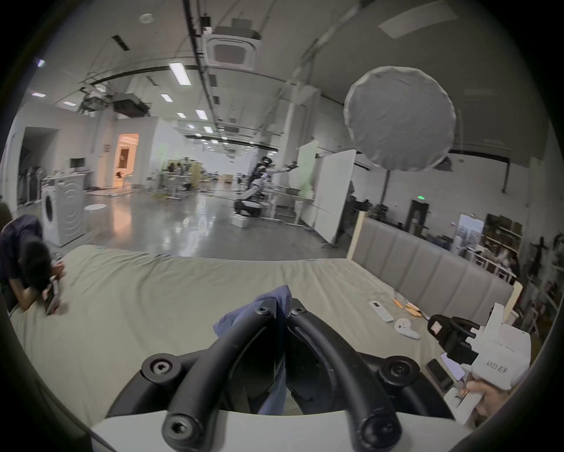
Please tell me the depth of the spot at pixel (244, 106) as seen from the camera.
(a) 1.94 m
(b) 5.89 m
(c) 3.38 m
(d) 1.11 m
b

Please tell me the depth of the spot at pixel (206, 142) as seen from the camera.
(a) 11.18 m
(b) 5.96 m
b

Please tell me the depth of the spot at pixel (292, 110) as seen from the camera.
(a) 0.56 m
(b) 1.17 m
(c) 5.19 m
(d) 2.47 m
c

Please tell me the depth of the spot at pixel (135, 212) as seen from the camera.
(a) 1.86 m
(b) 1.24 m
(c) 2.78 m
c

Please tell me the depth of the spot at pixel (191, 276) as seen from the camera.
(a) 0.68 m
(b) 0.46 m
a

